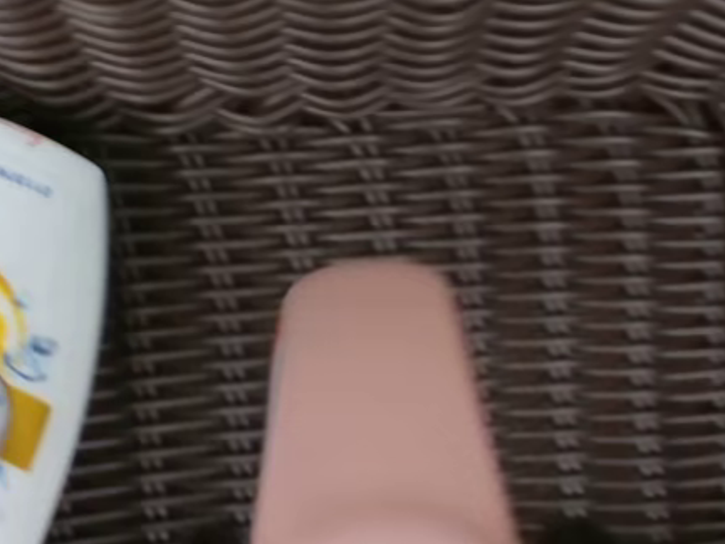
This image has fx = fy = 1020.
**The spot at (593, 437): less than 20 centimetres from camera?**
Nope.

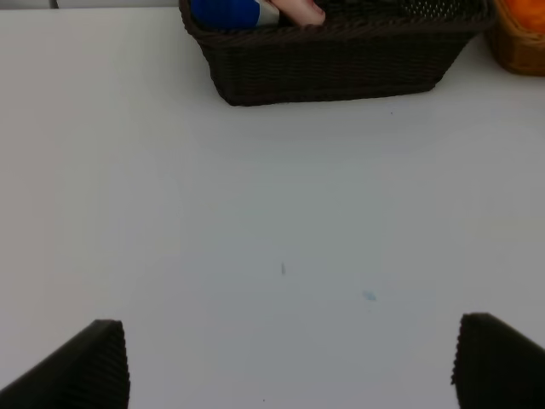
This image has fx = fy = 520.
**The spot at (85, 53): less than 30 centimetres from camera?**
Nope.

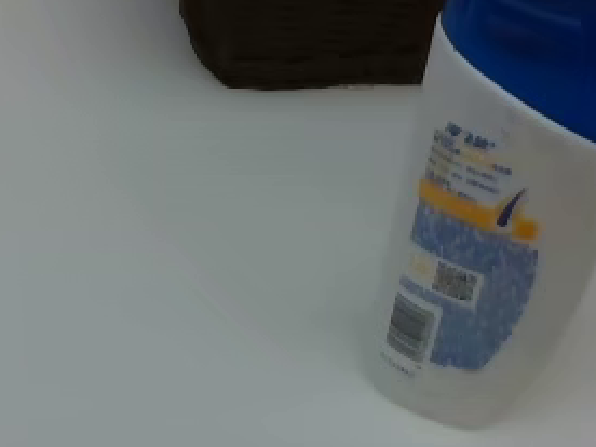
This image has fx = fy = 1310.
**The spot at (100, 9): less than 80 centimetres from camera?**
Yep.

